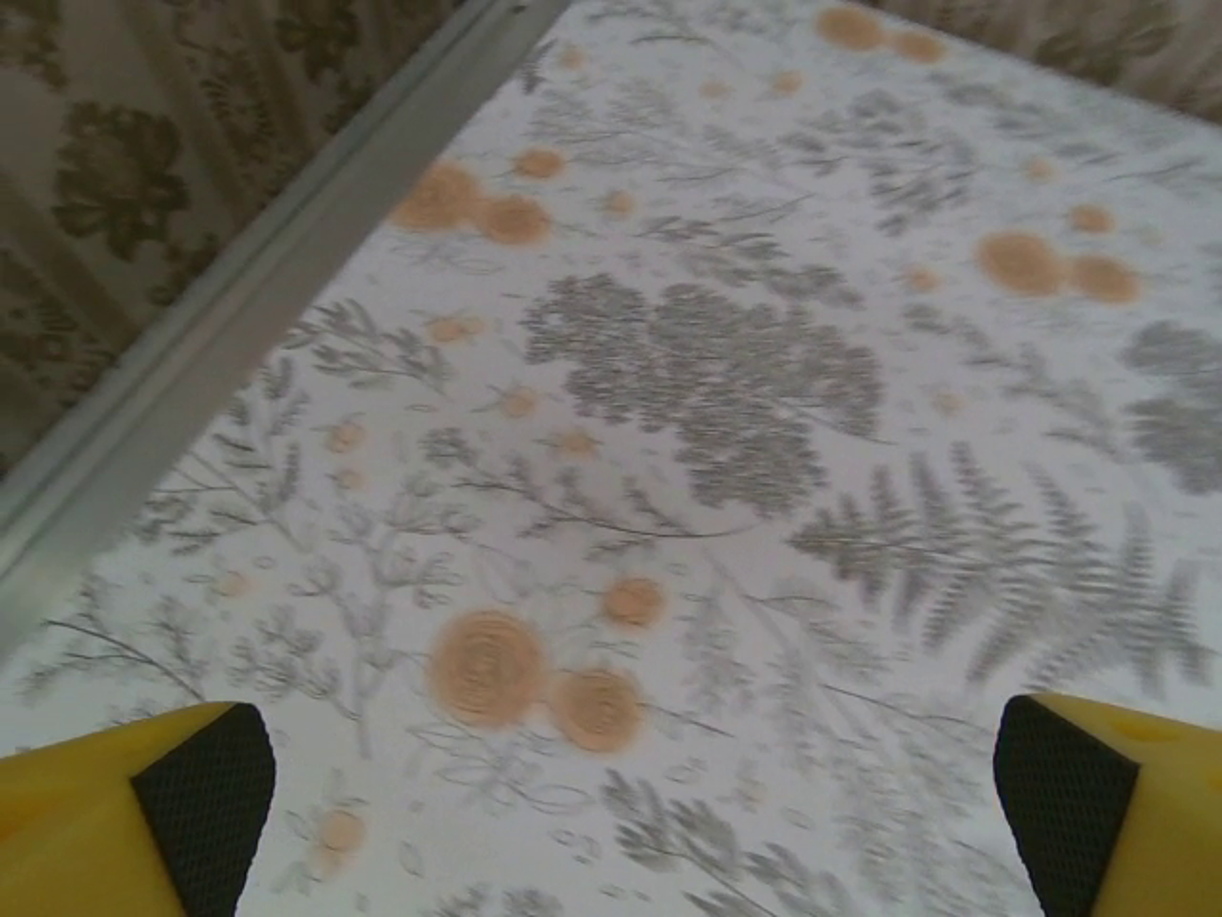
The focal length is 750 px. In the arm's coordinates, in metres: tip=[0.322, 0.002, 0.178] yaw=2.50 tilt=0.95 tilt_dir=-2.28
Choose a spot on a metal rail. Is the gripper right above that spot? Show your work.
Metal rail: at (249, 325)
Going straight down, the gripper lands at: (580, 809)
Error right in the image ≈ -0.144 m
Error up in the image ≈ 0.187 m
Image right, in the arm's axes = (cos(yaw), sin(yaw)) = (cos(2.50), sin(2.50)) = (-0.801, 0.598)
Image up, in the arm's axes = (-sin(yaw), cos(yaw)) = (-0.598, -0.801)
Move = error right · image right + error up · image up = -0.144 · (-0.801, 0.598) + 0.187 · (-0.598, -0.801) = (0.004, -0.236) m
Goal = tip + move = (0.322, 0.002) + (0.004, -0.236) = (0.326, -0.234) m
Distance to move = √(0.004² + (-0.236)²) = 0.236 m
Lined up (within 0.02 m)? 0.236 ≥ 0.02, so no
